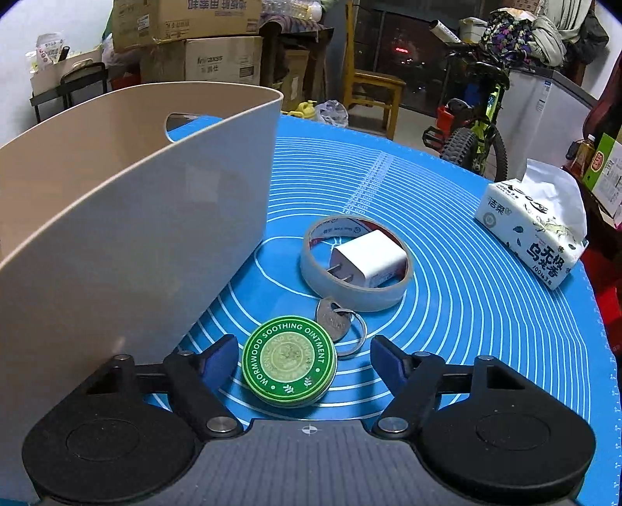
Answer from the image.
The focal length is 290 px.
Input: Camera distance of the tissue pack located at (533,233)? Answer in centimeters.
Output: The tissue pack located at (533,233) sits about 24.4 cm away.
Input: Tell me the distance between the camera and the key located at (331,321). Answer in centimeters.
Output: About 18.5 cm from the camera.
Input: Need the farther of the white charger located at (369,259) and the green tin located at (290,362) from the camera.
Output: the white charger
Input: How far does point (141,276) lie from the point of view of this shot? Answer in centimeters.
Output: About 10.3 cm from the camera.
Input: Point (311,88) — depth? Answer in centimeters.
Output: 156.5 cm.
